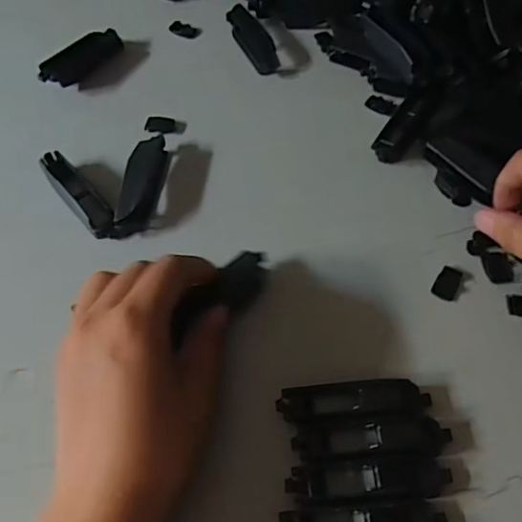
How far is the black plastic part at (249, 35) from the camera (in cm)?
41.2
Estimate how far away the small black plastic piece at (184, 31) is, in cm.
43.0
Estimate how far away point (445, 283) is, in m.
0.303
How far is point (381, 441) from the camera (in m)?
0.252
